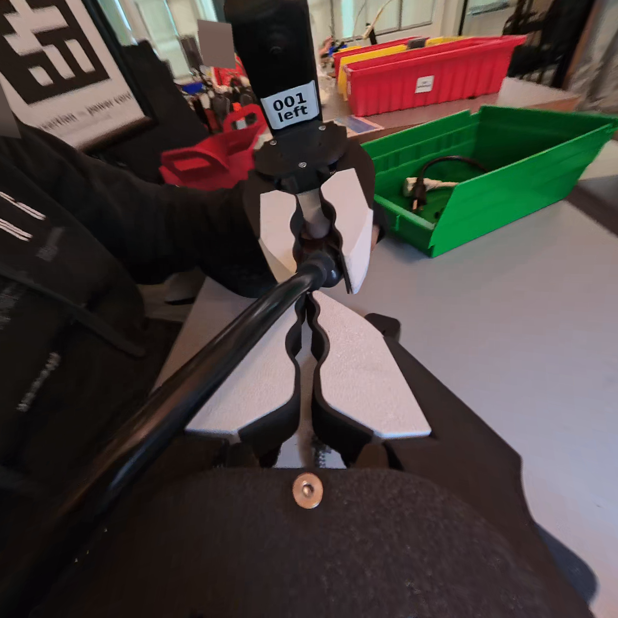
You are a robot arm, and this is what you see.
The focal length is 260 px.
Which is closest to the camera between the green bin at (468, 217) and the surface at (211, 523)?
surface at (211, 523)

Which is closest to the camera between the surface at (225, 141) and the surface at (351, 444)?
surface at (351, 444)

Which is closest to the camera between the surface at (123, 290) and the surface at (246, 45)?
surface at (246, 45)

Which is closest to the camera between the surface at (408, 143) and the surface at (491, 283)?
surface at (491, 283)

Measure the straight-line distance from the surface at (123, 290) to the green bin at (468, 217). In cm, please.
43.2

